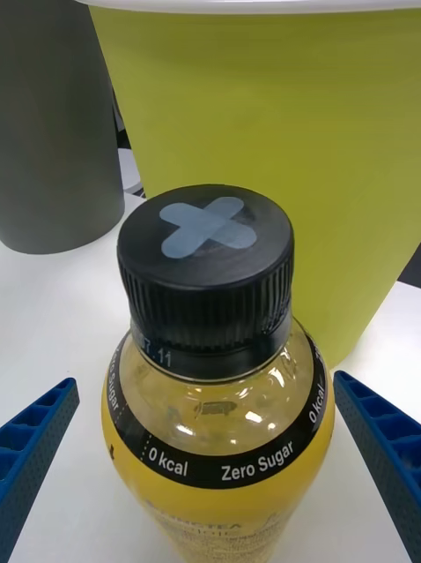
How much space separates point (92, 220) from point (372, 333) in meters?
0.306

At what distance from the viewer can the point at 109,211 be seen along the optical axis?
402mm

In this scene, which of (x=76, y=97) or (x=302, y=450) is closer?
(x=302, y=450)

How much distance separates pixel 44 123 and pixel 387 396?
0.348 metres

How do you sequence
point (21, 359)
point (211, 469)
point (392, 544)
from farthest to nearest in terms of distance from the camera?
point (21, 359) > point (392, 544) > point (211, 469)

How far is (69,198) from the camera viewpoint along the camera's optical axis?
35.1 centimetres

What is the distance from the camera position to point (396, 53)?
0.094 metres

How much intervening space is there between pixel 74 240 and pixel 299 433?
35.5 centimetres

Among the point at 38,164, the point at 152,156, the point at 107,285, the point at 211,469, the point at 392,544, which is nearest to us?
the point at 211,469

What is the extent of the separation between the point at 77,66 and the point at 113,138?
0.291 feet

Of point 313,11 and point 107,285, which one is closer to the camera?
point 313,11

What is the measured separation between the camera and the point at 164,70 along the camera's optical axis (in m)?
0.116

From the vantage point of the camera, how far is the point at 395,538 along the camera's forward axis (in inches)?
7.44

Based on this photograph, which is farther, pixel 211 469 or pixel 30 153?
pixel 30 153

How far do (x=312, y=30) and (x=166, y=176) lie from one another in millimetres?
84

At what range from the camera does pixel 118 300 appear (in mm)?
335

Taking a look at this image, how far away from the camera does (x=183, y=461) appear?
8.8 cm

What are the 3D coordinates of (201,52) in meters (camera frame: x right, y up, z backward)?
(-0.003, 0.069, -0.105)

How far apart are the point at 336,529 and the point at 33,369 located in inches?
9.70

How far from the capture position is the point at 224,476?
0.283ft

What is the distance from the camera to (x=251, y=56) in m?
0.100

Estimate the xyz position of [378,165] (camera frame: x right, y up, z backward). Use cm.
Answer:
(6.0, 4.2, -12.4)

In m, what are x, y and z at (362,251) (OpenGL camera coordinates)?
(0.070, 0.014, -0.161)
